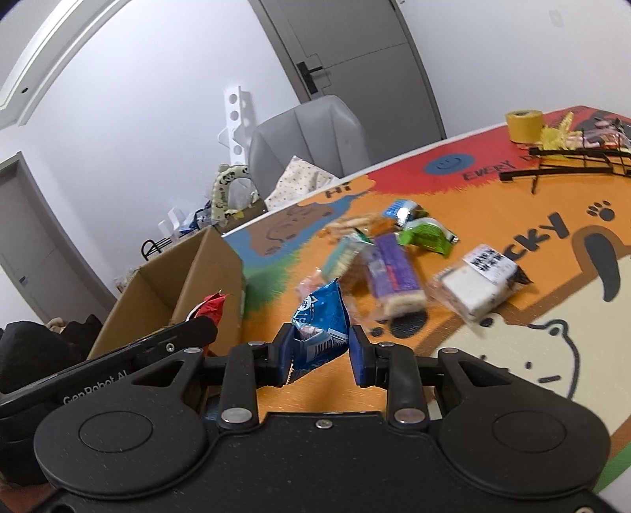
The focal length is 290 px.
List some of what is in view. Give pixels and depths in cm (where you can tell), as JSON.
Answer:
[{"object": "box", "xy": [178, 284]}, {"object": "white wrapped cake", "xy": [477, 280], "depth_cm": 22.1}, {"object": "teal packet", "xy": [343, 253], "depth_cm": 31.1}, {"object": "purple packet", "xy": [394, 276], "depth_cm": 26.5}, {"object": "red packet", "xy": [211, 310]}, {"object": "blue packet", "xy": [322, 316], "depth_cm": 14.2}]

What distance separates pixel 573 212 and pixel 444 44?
1.47 m

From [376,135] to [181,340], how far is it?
1997mm

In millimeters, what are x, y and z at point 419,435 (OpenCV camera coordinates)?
(19, 36, 50)

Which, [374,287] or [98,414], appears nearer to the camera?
[98,414]

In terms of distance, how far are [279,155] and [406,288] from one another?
98.9 centimetres

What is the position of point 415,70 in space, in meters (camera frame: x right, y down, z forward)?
(0.618, -1.281, 1.622)

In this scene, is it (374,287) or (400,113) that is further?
(400,113)

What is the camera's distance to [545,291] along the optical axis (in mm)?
203

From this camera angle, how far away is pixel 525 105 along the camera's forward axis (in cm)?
81.7

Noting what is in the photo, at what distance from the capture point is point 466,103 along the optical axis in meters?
1.31

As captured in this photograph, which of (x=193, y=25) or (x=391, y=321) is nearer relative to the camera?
(x=391, y=321)

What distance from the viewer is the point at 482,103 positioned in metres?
1.14

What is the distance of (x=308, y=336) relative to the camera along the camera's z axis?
5.34 inches

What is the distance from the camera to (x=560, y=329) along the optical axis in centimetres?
17.0

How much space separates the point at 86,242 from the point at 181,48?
1.97 meters

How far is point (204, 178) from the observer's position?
6.467 feet

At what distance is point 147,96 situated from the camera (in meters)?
1.58
